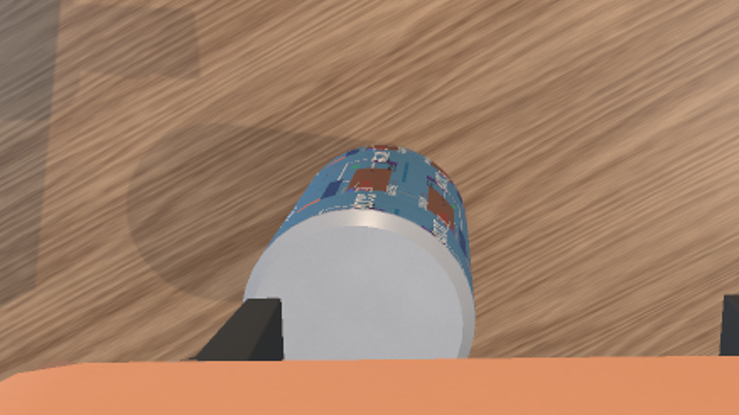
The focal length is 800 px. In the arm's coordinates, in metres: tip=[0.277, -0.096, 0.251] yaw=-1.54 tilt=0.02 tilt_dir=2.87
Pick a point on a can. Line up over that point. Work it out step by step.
Can: at (373, 262)
Spot straight below the gripper: (467, 115)
Error right in the picture ≈ -0.032 m
Error up in the picture ≈ -0.028 m
Picture right, in the arm's axes = (cos(yaw), sin(yaw)) = (cos(-1.54), sin(-1.54)) = (0.031, -1.000)
Picture up, in the arm's axes = (-sin(yaw), cos(yaw)) = (1.000, 0.031)
Move = error right × picture right + error up × picture up = -0.032 × (0.031, -1.000) + (-0.028) × (1.000, 0.031) = (-0.029, 0.031) m
New position = tip + move = (0.277, -0.096) + (-0.029, 0.031) = (0.248, -0.065) m
Length of the move = √((-0.029)² + 0.031²) = 0.042 m
Lined up to begin with (within 0.02 m)? 0.042 ≥ 0.02, so no
